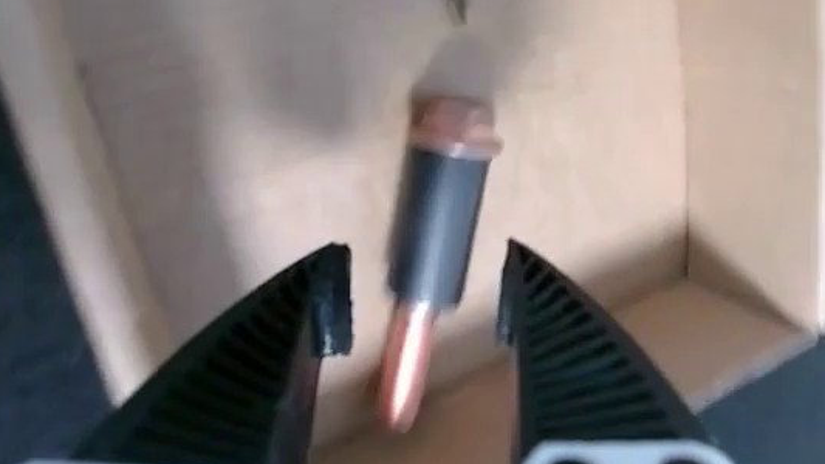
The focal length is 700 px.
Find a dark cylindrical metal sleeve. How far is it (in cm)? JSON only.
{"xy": [441, 186], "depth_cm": 16.6}
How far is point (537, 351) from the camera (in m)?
0.100
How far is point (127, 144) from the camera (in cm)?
13.8
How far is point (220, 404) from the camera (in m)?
0.087
